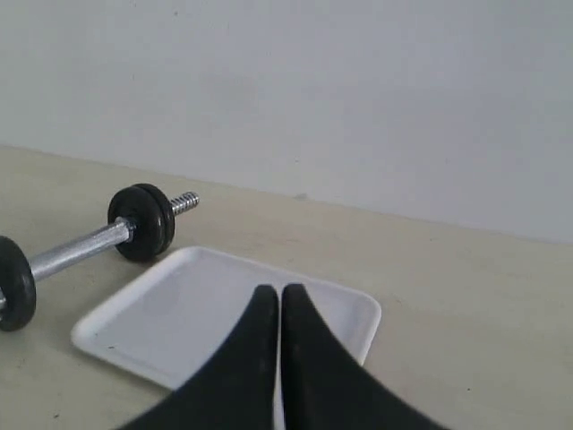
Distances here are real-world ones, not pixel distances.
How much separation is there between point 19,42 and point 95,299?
58.7cm

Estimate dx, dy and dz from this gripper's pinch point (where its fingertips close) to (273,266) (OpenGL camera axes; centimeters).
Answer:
(-1.4, -5.3, -41.4)

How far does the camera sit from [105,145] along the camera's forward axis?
32.94 inches

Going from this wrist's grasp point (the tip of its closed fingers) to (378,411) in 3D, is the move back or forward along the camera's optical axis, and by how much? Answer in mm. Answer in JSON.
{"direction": "back", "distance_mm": 57}

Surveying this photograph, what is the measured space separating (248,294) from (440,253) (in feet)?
0.858

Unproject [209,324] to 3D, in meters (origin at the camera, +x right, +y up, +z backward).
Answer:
(-0.075, -0.127, -0.437)

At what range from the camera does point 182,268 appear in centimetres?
53.1

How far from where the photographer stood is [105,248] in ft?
1.631

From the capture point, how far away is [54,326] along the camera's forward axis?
1.419 feet

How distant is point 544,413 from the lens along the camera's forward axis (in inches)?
13.81

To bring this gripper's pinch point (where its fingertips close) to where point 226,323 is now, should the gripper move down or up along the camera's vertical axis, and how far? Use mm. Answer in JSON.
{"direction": "down", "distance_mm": 95}

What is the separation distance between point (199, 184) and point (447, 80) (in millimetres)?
434

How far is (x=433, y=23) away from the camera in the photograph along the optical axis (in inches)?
21.85

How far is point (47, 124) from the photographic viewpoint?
2.846 ft

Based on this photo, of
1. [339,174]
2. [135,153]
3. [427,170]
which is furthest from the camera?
[135,153]

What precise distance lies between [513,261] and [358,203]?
22.8cm

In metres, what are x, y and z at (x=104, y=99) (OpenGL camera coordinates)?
(-0.322, 0.171, -0.792)

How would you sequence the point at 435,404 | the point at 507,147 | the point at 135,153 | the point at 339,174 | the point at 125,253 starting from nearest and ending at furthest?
the point at 435,404 → the point at 125,253 → the point at 507,147 → the point at 339,174 → the point at 135,153

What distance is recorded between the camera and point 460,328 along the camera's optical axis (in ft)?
1.450

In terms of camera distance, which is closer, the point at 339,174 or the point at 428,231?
the point at 428,231

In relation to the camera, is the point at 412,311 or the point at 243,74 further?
the point at 243,74

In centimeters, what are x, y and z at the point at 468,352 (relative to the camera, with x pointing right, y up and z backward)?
(17.0, -14.5, -41.2)

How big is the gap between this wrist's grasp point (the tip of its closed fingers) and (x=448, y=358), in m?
0.341

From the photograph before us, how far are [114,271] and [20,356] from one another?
0.142m

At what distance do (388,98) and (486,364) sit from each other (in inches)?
14.09

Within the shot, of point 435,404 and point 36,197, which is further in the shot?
point 36,197

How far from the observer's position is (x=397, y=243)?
23.58 inches
